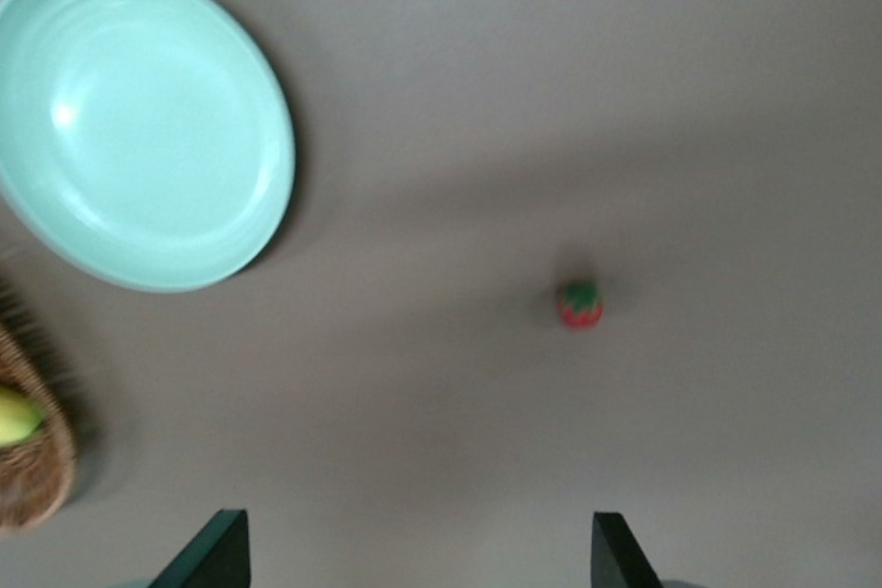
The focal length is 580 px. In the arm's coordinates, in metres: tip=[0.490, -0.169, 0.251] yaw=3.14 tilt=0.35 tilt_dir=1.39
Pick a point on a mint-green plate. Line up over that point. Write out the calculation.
Mint-green plate: pixel (133, 121)
Spot straight below the gripper: (466, 237)
Gap right in the image ≈ -0.215 m
Gap up in the image ≈ 0.081 m
Image right, in the arm's axes = (cos(yaw), sin(yaw)) = (cos(3.14), sin(3.14)) = (-1.000, 0.002)
Image up, in the arm's axes = (-sin(yaw), cos(yaw)) = (-0.002, -1.000)
Move = gap right · image right + gap up · image up = -0.215 · (-1.000, 0.002) + 0.081 · (-0.002, -1.000) = (0.215, -0.081) m
Target = tip + move = (0.490, -0.169) + (0.215, -0.081) = (0.705, -0.250) m
Length of the move = √(0.215² + (-0.081)²) = 0.230 m
Lined up before moving (within 0.02 m)? 0.230 ≥ 0.02, so no
